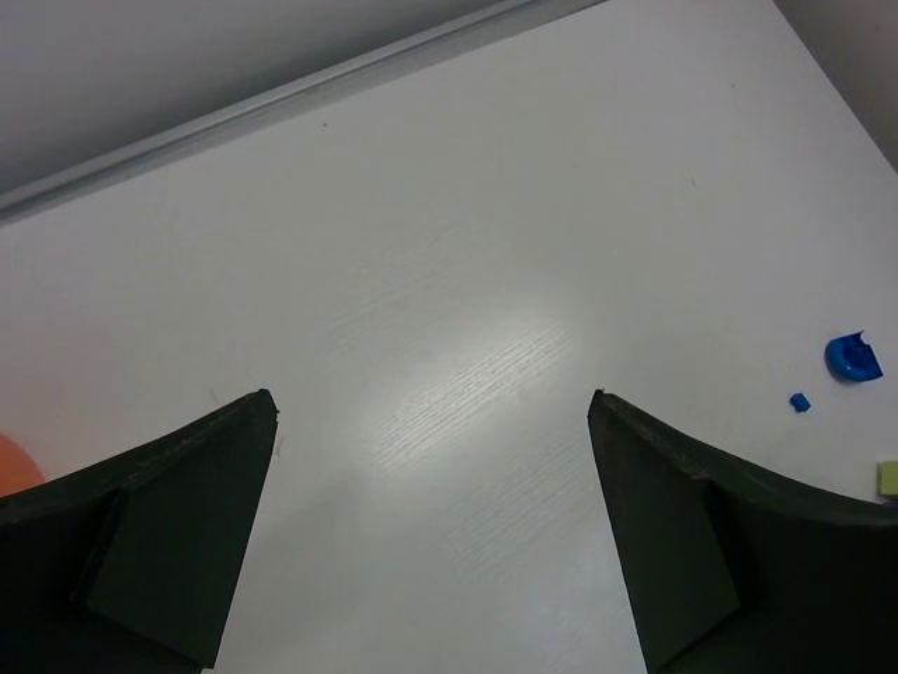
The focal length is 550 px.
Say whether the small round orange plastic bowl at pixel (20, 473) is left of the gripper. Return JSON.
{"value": true}
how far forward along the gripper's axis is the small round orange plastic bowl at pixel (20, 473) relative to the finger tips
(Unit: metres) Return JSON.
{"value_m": 0.066}
